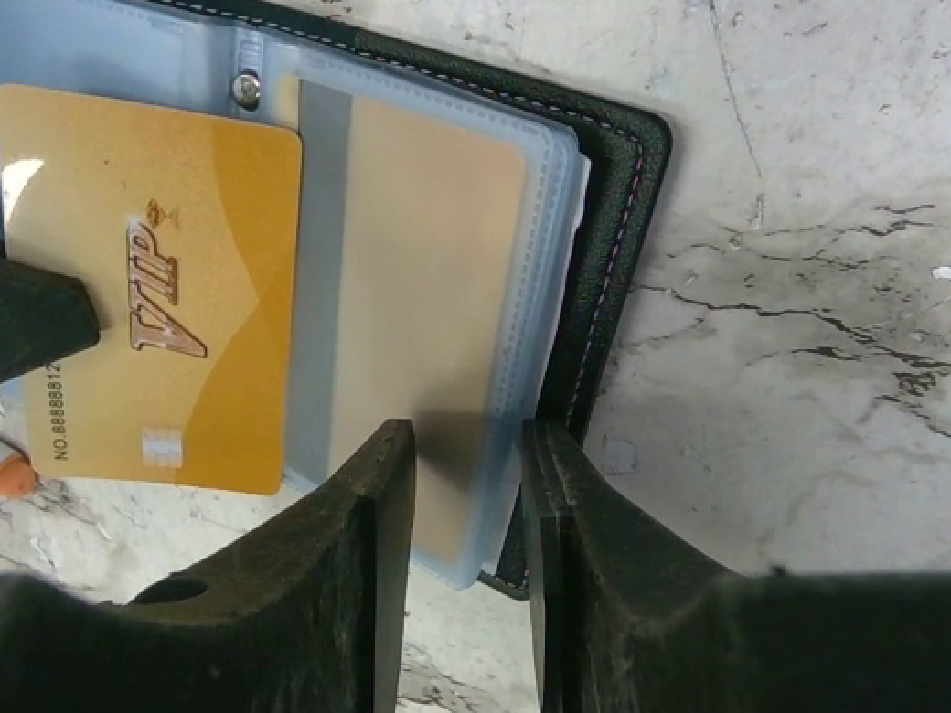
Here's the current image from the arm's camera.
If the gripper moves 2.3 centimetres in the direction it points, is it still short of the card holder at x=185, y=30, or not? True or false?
True.
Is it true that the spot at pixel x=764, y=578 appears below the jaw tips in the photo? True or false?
True.
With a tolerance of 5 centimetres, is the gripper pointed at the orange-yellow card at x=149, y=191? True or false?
False.
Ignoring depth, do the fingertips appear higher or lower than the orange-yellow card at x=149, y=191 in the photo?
Lower.
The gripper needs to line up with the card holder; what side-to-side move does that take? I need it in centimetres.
5.0 centimetres to the left.
